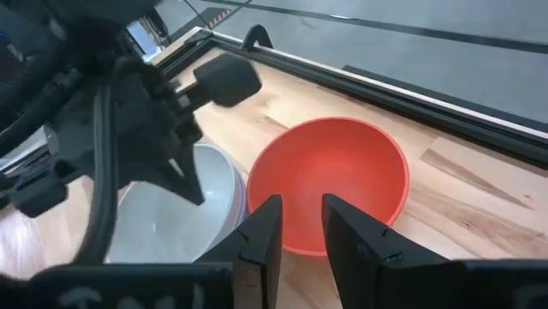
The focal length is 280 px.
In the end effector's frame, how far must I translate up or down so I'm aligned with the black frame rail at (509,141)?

Down: 2.8 centimeters

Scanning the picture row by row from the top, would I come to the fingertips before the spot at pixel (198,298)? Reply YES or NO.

YES

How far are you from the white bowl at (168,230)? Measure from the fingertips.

27.5 centimeters

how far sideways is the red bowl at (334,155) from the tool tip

Right: 5.7 centimeters

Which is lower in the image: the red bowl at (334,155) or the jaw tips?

The jaw tips

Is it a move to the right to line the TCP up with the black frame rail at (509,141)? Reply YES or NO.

YES

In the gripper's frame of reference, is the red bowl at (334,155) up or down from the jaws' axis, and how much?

Down: 5.6 centimeters

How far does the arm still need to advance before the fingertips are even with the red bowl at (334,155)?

20.3 centimeters

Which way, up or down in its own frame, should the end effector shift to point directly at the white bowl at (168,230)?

Down

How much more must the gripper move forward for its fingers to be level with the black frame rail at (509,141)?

16.9 centimeters

